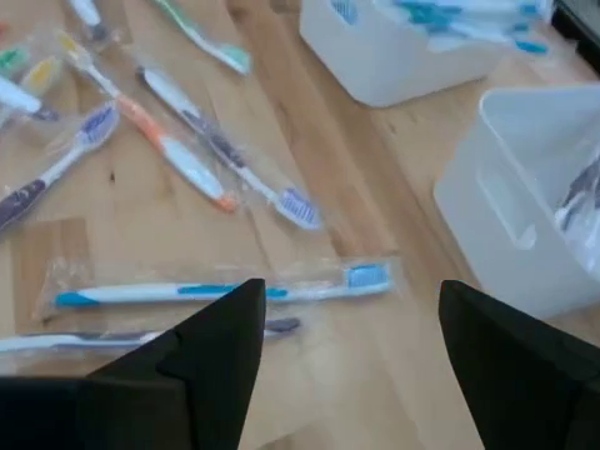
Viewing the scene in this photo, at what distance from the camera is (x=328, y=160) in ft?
0.99

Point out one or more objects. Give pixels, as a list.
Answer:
- blue wrapped toothbrush [226, 289]

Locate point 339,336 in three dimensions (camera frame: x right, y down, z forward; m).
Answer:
(0.023, 0.064, 0.233)

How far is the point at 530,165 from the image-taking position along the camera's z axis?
32.8 cm

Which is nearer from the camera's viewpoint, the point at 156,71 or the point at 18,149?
the point at 18,149

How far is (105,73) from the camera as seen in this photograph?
300 mm

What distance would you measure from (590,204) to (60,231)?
1.058 ft

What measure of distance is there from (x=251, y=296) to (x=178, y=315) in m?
0.14

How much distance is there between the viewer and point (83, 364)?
0.653ft

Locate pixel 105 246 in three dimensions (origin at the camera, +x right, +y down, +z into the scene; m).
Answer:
(-0.110, 0.012, 0.234)

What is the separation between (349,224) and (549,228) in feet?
0.39

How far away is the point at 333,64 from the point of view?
0.35m

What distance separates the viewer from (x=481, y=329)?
8.2 centimetres

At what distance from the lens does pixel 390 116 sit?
0.34 m

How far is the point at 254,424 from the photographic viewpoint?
0.20 m

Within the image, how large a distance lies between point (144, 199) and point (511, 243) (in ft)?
0.73

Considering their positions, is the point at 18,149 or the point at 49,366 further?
the point at 18,149

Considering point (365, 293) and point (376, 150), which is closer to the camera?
point (365, 293)
